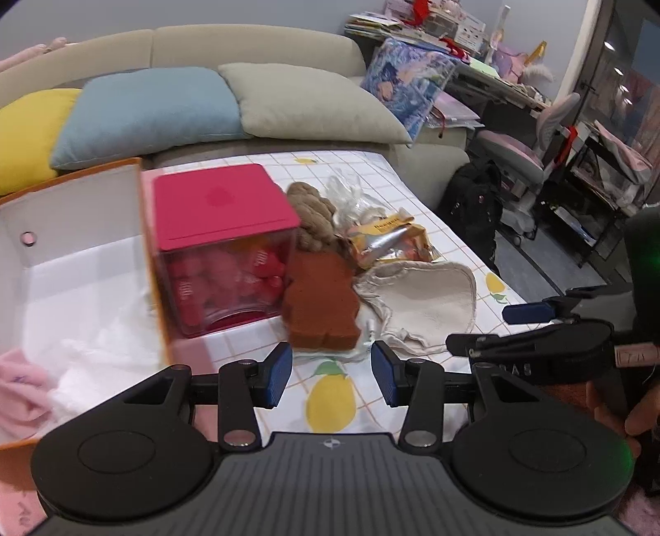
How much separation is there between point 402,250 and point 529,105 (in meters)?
1.744

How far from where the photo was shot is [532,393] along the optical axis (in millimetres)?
71

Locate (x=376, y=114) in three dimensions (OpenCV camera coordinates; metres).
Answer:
(0.114, -0.412, 0.704)

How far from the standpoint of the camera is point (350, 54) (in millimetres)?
1215

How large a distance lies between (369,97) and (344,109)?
0.163 meters

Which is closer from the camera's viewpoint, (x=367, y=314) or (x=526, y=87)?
(x=367, y=314)

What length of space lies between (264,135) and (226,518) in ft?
2.176

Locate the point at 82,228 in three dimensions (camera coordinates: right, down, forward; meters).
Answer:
(-0.317, -0.060, 0.292)

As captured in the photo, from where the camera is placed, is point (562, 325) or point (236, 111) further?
point (236, 111)

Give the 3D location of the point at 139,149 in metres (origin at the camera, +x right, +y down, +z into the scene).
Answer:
(-0.379, -0.249, 0.482)

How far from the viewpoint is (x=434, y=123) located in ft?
2.874

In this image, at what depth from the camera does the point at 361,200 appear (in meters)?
0.416

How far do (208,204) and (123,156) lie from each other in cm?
42.0

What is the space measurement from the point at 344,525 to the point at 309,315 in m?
0.246

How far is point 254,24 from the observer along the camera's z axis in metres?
1.038

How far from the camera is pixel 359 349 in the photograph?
1.004 ft

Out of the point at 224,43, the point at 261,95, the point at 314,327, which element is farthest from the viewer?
the point at 224,43

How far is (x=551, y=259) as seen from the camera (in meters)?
1.427

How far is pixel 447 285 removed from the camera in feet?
1.159

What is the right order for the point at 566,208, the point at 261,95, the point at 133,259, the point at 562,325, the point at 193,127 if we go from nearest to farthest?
the point at 562,325
the point at 133,259
the point at 193,127
the point at 261,95
the point at 566,208

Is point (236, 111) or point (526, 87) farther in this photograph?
point (526, 87)

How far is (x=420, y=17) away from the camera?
1188 mm

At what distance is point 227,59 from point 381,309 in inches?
47.37
